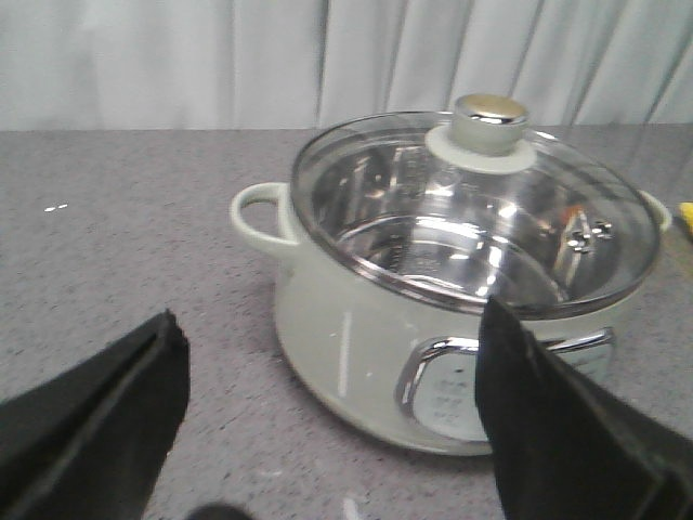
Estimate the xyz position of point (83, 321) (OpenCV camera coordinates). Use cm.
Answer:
(-20.2, 6.5, 41.0)

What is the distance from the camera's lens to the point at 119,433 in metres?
0.081

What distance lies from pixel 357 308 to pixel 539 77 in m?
0.619

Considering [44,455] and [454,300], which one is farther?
[454,300]

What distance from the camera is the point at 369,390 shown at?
12.04 inches

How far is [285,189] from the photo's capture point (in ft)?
1.194

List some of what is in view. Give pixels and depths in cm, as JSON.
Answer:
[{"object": "large round cream-white cooker pot", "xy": [357, 358], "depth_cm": 30.1}]

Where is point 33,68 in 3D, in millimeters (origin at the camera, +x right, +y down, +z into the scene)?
(-357, -190, 608)

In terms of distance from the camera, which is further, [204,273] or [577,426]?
[204,273]

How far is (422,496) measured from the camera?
0.321 metres

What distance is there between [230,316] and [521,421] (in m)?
0.358

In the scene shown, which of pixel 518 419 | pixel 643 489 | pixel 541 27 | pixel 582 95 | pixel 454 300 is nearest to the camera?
pixel 643 489

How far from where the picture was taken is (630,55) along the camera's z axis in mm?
783

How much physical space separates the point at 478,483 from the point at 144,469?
29.1 centimetres

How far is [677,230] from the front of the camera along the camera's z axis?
601 millimetres

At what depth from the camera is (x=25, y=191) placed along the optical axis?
1.798 feet

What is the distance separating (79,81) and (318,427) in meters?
0.510

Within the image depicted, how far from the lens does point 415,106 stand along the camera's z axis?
759 mm
